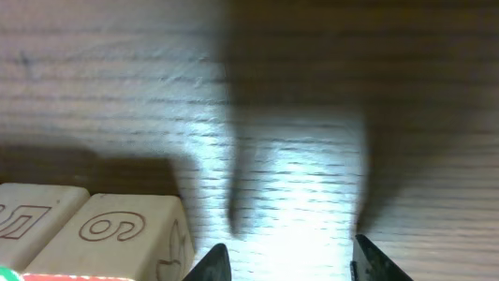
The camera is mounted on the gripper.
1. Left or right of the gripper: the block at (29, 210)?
Going by the photo, left.
